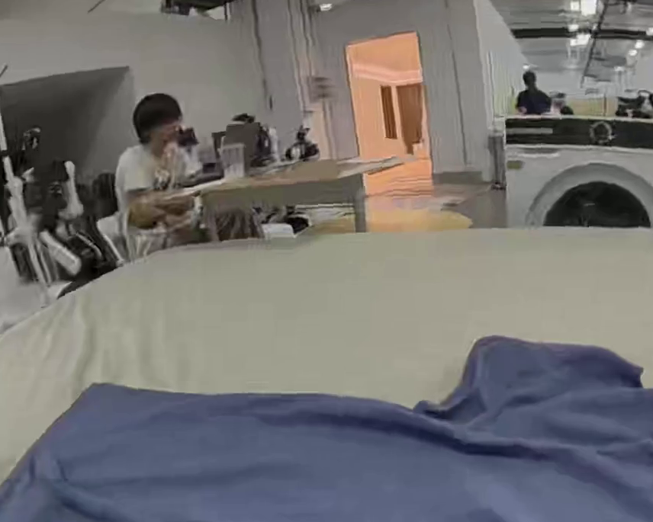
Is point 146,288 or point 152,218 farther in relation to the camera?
point 152,218

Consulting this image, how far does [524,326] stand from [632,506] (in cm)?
29.7

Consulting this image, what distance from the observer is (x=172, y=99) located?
76.22 inches

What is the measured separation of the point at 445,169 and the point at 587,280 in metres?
5.785

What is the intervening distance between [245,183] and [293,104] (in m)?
5.095

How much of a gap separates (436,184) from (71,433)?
619.8 centimetres

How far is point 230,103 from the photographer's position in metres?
5.841

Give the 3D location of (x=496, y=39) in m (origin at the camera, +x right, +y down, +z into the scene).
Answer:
(2.389, -3.585, 5.971)

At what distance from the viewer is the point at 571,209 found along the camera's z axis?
47.40 inches

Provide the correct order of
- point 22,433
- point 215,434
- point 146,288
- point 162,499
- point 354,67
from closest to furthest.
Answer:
1. point 162,499
2. point 215,434
3. point 22,433
4. point 146,288
5. point 354,67

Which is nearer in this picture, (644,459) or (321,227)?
(644,459)

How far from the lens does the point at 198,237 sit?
2043 mm

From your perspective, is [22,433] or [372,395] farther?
[22,433]

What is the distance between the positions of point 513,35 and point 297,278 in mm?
7635

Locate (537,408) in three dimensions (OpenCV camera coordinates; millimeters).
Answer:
(168, 112, 302)

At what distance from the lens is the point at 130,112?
4.816m

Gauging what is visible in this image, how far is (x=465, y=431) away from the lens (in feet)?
0.945

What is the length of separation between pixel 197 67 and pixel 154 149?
411.3 centimetres

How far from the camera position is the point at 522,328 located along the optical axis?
468mm

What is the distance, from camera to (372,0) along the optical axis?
5750 millimetres

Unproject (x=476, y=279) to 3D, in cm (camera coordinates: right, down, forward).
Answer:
(23.5, 2.3, 66.1)

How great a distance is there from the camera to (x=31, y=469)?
0.358m

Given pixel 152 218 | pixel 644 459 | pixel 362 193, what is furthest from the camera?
pixel 152 218
